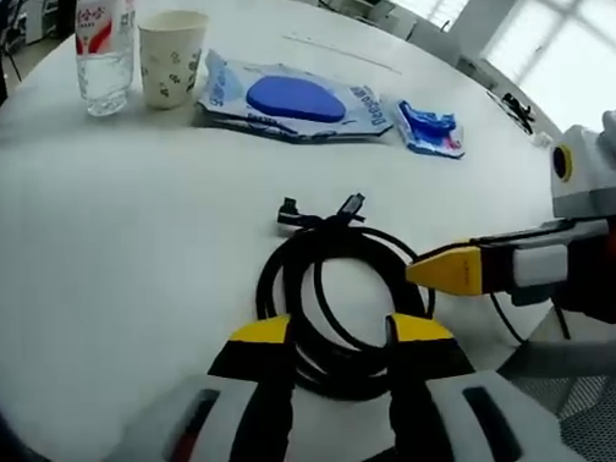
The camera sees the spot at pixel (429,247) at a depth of 0.206 meters.
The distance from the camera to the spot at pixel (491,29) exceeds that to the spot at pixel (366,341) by 1.506 meters.
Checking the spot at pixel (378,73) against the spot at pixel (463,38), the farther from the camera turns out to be the spot at pixel (463,38).
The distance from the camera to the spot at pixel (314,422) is 0.112 meters.
